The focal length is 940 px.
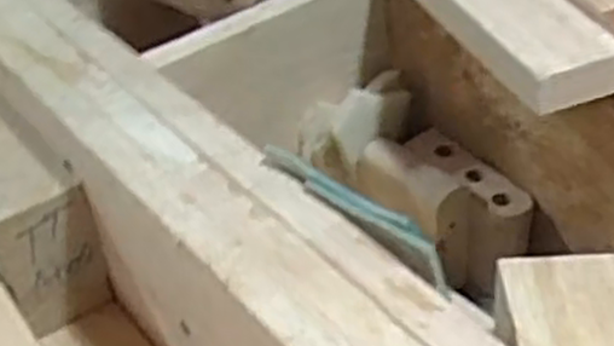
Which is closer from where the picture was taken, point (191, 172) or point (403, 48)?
point (191, 172)

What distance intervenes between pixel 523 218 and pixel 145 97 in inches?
8.11

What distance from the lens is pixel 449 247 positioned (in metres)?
0.517

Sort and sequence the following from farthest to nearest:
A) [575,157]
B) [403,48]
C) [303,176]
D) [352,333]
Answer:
[403,48] > [575,157] > [303,176] > [352,333]

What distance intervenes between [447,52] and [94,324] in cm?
23.9

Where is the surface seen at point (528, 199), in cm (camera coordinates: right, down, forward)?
(11.7, 1.4, 50.4)

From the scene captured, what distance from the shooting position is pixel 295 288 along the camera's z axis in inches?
13.40

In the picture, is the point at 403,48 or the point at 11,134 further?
the point at 403,48

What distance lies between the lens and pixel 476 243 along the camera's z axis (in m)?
0.511

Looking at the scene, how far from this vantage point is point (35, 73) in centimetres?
47.7

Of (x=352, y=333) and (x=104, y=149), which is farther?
(x=104, y=149)

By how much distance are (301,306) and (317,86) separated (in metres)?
0.228

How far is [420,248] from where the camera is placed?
0.348 m

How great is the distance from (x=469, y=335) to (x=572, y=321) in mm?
108

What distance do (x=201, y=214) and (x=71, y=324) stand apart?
0.496 ft

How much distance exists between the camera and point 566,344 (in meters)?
0.394

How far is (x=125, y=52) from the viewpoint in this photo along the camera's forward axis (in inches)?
19.02

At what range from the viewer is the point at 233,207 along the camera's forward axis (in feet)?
1.248

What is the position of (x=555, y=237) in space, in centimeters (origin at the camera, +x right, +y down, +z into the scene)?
(13.3, 3.5, 51.0)

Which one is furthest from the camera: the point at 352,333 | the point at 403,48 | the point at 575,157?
the point at 403,48

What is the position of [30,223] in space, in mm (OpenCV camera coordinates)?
(-133, 24, 450)

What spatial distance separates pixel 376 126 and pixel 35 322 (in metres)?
0.213

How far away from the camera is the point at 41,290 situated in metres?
0.475
